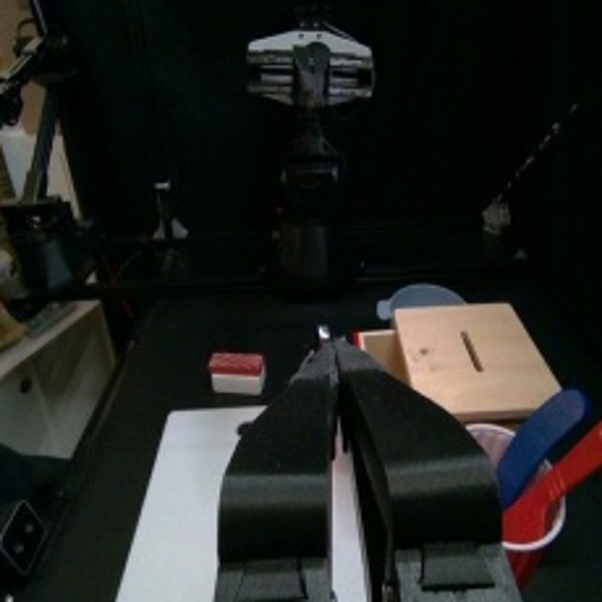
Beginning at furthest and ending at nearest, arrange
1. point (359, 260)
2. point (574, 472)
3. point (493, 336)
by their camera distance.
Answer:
1. point (359, 260)
2. point (493, 336)
3. point (574, 472)

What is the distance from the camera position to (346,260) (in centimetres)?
78.0

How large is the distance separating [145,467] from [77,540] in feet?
0.284

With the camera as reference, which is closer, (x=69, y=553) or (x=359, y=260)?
(x=69, y=553)

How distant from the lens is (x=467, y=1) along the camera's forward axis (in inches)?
30.82

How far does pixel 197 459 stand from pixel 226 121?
55.9 centimetres

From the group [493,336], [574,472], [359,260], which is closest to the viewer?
[574,472]

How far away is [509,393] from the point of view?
44.4 centimetres

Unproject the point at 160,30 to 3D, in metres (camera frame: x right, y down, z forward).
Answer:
(-0.269, -0.390, 0.799)

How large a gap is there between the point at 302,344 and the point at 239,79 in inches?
17.50

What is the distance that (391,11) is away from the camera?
0.791 meters

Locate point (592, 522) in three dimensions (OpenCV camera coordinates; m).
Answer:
(0.309, 0.175, 0.413)

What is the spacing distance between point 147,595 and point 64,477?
17.4 centimetres

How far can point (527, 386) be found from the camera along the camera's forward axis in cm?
45.2

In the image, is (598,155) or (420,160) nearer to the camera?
(598,155)

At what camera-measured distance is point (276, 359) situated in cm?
61.7

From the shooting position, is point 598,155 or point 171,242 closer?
point 598,155

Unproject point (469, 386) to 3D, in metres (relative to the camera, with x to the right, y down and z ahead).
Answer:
(0.192, 0.072, 0.456)

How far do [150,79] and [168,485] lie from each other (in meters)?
0.626

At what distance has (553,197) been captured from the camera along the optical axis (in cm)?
75.3

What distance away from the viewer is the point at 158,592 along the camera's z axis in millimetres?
379

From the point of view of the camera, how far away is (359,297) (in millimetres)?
735

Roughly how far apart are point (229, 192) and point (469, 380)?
2.043 ft
